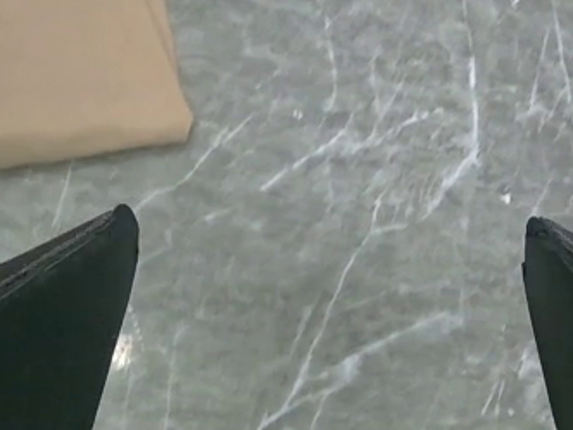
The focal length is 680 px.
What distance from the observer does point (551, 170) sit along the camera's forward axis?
0.542 metres

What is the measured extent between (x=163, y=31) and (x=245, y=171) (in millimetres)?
115

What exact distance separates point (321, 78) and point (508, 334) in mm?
233

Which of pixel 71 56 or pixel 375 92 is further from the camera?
pixel 375 92

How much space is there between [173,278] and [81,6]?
0.187 meters

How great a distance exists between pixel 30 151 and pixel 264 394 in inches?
8.00

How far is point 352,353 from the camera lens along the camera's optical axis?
0.449m

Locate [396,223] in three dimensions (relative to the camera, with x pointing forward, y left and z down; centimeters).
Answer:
(48.7, -8.0, 0.6)

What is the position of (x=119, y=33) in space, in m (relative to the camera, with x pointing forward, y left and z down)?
(0.445, 0.108, -0.119)

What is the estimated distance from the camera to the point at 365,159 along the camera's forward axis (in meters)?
0.497

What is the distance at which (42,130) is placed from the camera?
41.2 centimetres

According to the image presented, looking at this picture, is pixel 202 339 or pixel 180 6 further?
pixel 180 6

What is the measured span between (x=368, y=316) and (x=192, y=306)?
0.117 metres

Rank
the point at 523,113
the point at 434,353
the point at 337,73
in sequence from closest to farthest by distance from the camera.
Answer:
the point at 434,353
the point at 337,73
the point at 523,113

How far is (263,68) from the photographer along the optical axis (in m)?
0.498

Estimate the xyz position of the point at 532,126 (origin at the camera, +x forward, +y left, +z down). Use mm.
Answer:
(551, -208, -74)

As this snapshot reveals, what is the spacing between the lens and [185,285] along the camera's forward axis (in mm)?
434

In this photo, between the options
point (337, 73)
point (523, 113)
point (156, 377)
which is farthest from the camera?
point (523, 113)

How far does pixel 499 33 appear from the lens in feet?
1.883

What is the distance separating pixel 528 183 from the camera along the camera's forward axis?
1.740ft

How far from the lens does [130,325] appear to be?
16.48 inches

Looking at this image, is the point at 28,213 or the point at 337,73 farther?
the point at 337,73

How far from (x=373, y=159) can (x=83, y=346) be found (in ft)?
1.277
